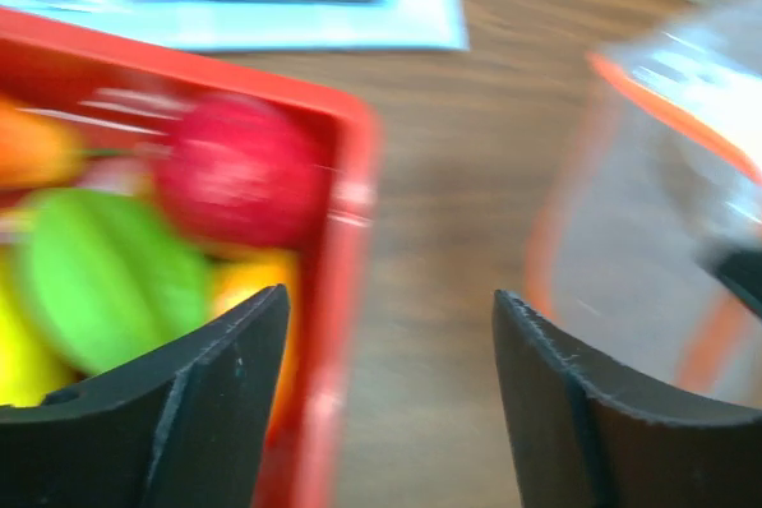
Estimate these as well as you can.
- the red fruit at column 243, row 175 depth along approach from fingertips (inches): 2.7
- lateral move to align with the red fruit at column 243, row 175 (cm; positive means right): -6.2
